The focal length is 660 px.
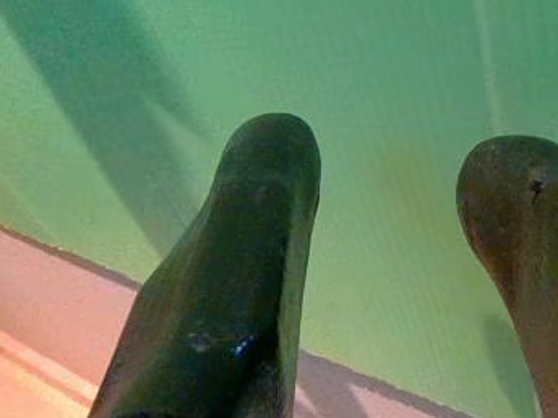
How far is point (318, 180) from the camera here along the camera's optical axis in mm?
116

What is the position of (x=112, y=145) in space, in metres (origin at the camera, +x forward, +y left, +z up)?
(0.227, 0.055, 0.022)

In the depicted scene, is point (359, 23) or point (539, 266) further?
point (359, 23)

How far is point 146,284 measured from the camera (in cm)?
7.3

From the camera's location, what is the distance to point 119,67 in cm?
18.7

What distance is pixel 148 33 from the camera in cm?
16.6

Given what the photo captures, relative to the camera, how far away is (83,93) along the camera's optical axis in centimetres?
21.1

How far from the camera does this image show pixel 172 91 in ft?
0.59

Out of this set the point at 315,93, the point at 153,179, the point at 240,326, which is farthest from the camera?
the point at 153,179

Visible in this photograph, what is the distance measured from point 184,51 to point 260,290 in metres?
0.11

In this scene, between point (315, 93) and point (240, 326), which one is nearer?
point (240, 326)

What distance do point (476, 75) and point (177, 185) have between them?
127 millimetres

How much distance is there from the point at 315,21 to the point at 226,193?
6.1 cm

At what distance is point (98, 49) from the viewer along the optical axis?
0.19 metres

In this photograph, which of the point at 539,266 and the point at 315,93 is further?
the point at 315,93

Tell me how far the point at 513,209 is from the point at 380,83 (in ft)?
0.17

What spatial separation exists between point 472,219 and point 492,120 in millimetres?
24

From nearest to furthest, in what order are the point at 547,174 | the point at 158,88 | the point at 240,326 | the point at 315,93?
the point at 240,326, the point at 547,174, the point at 315,93, the point at 158,88

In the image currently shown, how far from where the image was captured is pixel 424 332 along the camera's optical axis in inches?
7.56

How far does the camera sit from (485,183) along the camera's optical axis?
0.330ft

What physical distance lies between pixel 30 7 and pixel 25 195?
0.498 ft

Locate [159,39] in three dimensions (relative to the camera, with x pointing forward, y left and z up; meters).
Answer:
(0.165, 0.030, 0.043)

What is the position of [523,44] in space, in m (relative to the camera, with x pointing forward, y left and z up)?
(0.101, -0.040, 0.027)
